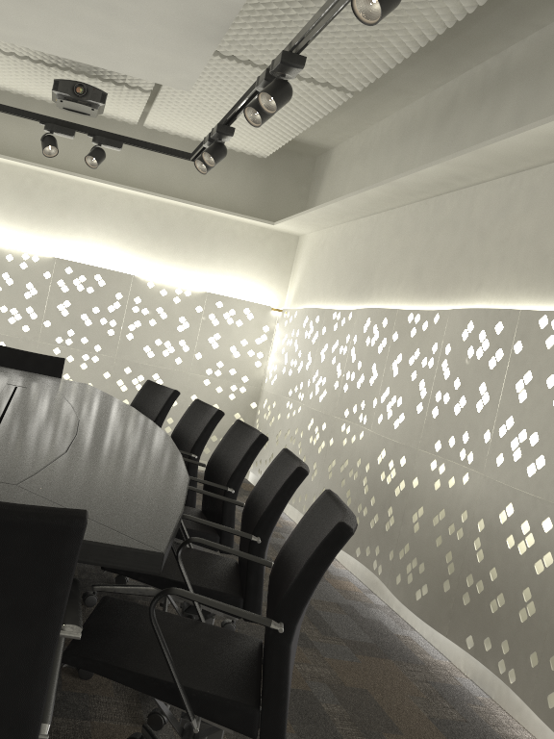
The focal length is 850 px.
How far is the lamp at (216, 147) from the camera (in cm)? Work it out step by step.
Edge pixels: (224, 123), (208, 167)
True span ~ 23.0 cm
Apparent span = sqrt((224 - 208)**2 + (167 - 123)**2) = 47 px
Depth = focal length * true span / apparent span = 850 * 23.0 / 47 = 416.0 cm
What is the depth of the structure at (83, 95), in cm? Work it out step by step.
Edge pixels: (52, 89), (105, 103)
True span ~ 33.9 cm
Apparent span = sqrt((105 - 52)**2 + (103 - 89)**2) = 55 px
Depth = focal length * true span / apparent span = 850 * 33.9 / 55 = 523.9 cm
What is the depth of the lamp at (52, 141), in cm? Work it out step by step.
Edge pixels: (52, 123), (52, 158)
True span ~ 20.1 cm
Apparent span = 158 - 123 = 35 px
Depth = focal length * true span / apparent span = 850 * 20.1 / 35 = 488.1 cm
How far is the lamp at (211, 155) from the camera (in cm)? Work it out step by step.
Edge pixels: (195, 167), (222, 140)
True span ~ 19.6 cm
Apparent span = sqrt((222 - 195)**2 + (167 - 140)**2) = 38 px
Depth = focal length * true span / apparent span = 850 * 19.6 / 38 = 438.4 cm
